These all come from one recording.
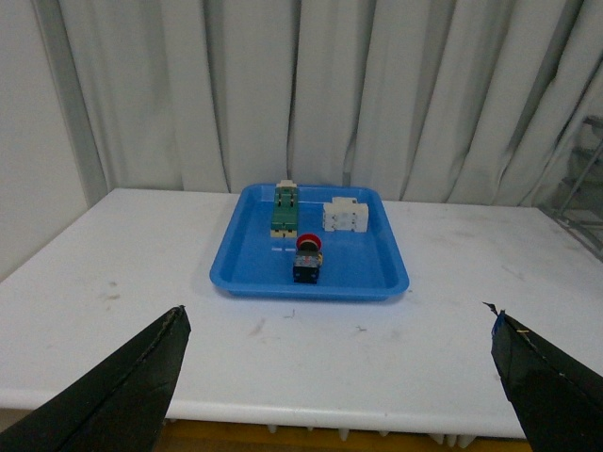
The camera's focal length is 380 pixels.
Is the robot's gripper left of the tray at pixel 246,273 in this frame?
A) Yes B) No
B)

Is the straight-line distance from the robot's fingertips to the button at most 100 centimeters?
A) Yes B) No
A)

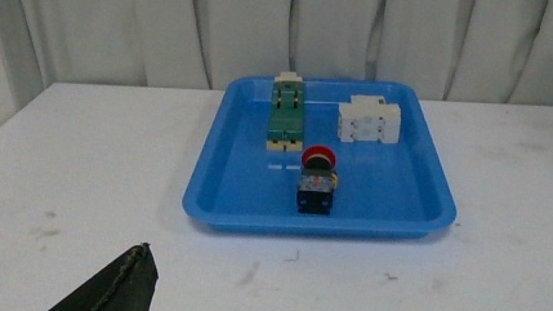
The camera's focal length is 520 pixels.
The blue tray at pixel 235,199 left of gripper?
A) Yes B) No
A)

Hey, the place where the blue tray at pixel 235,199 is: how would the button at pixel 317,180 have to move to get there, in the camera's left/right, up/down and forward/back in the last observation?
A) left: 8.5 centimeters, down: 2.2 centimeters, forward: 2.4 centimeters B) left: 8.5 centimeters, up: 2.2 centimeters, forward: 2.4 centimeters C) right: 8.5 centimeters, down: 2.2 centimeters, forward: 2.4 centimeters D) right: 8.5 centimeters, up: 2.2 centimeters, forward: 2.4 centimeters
A)

